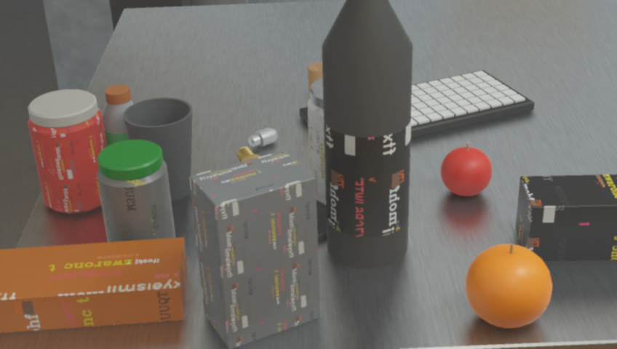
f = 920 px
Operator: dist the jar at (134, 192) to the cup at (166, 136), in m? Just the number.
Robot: 0.118
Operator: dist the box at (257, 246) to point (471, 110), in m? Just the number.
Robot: 0.531
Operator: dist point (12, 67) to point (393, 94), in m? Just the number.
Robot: 3.038
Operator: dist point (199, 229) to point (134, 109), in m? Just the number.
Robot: 0.297
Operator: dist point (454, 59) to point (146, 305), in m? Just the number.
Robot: 0.753
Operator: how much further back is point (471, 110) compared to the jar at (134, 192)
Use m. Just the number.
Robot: 0.308
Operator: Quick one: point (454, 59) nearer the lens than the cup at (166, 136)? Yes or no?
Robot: No.
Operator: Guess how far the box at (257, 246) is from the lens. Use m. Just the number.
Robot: 0.822
